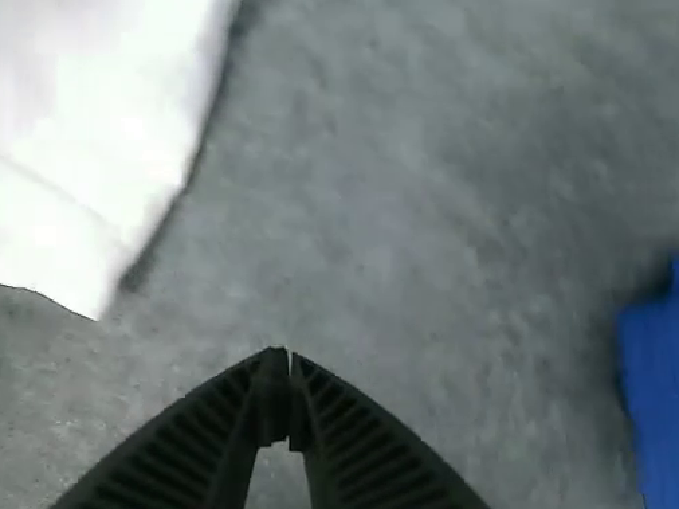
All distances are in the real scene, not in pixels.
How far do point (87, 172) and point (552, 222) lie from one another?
7.81 inches

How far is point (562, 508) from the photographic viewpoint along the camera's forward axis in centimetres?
28.0

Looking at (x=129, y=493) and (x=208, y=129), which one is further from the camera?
(x=208, y=129)

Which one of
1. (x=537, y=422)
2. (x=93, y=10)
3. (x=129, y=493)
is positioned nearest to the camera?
(x=129, y=493)

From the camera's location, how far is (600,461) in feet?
0.920

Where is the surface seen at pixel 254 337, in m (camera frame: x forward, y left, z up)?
(0.262, 0.037, -0.036)

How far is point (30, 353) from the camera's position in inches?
10.08

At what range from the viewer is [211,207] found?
256 millimetres

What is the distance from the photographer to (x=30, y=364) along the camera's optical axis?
0.842 ft

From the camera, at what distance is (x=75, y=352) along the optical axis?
0.845 feet

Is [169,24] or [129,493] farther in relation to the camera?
[169,24]

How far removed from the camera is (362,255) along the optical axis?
262 mm

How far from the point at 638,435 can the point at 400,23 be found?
0.200m

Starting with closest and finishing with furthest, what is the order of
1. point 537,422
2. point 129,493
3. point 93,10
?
point 129,493 < point 93,10 < point 537,422

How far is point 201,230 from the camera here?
256 millimetres

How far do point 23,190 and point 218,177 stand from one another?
79 mm

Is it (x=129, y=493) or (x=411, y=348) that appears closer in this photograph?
(x=129, y=493)

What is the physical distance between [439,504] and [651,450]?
0.696 ft

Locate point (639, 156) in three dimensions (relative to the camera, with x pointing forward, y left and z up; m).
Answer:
(0.267, -0.130, 0.042)

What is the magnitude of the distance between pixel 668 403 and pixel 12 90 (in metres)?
0.296

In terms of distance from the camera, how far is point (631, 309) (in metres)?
0.258

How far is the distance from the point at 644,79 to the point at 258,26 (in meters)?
0.165

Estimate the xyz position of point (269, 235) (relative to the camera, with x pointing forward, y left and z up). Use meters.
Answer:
(0.258, 0.030, 0.008)
